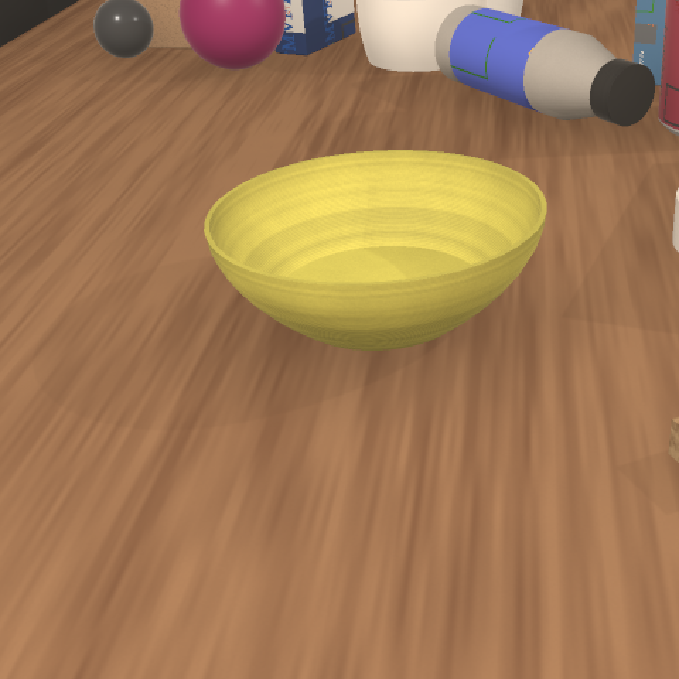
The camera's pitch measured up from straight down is 61°.
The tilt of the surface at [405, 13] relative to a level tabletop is 89°.
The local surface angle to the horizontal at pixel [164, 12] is 90°.
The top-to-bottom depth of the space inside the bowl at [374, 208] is 3 cm.
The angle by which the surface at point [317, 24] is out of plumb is 0°.
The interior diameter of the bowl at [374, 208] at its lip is 11 cm.
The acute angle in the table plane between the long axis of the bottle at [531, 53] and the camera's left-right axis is 61°.
